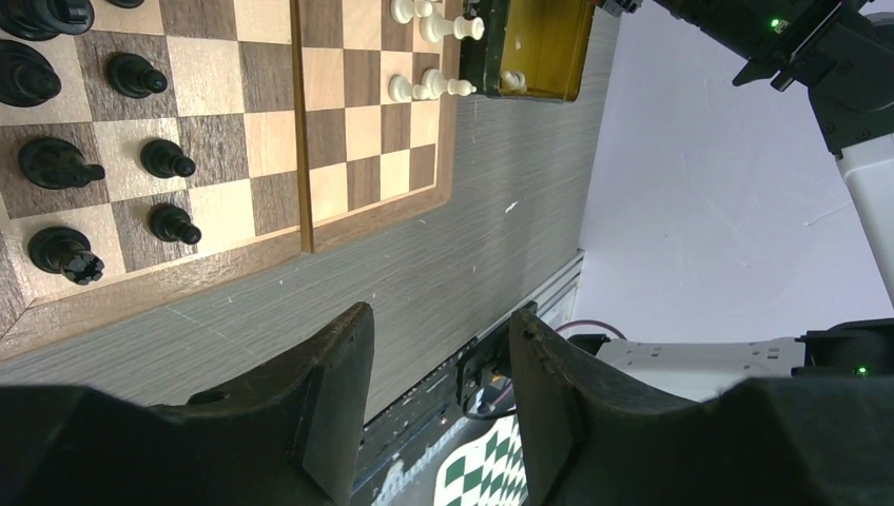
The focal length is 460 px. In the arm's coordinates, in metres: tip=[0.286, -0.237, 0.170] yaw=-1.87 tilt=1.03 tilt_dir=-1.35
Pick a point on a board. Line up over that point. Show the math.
Board: pixel (349, 116)
Spot straight below the gripper: (218, 229)
Error right in the image ~ 0.086 m
Error up in the image ~ 0.042 m
Image right, in the arm's axes = (cos(yaw), sin(yaw)) = (cos(-1.87), sin(-1.87)) = (-0.295, -0.956)
Image up, in the arm's axes = (-sin(yaw), cos(yaw)) = (0.956, -0.295)
Move = error right * image right + error up * image up = 0.086 * (-0.295, -0.956) + 0.042 * (0.956, -0.295) = (0.015, -0.095) m
New position = tip + move = (0.286, -0.237) + (0.015, -0.095) = (0.301, -0.332) m
Length of the move = sqrt(0.015**2 + (-0.095)**2) = 0.096 m
Lined up before the move (within 0.02 m)? 0.096 >= 0.02, so no
